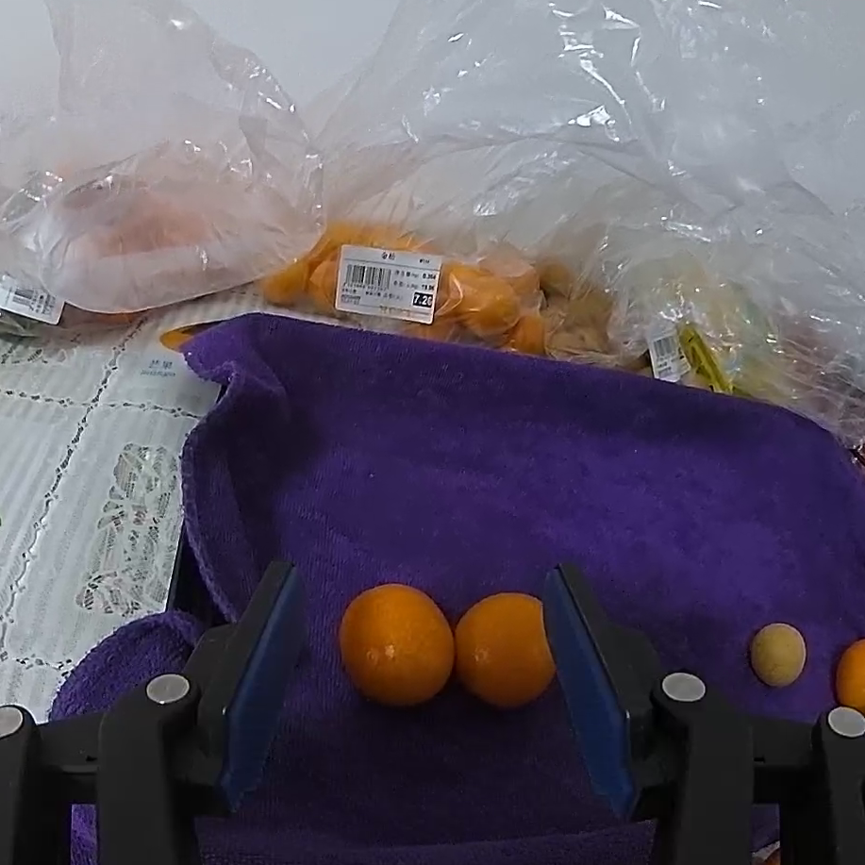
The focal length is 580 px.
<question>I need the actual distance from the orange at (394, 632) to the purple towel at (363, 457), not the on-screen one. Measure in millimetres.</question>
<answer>98mm</answer>
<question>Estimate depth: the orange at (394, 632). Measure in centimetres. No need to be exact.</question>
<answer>15cm</answer>
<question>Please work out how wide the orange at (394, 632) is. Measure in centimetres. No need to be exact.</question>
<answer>3cm</answer>
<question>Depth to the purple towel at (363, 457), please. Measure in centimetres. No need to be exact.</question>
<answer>24cm</answer>
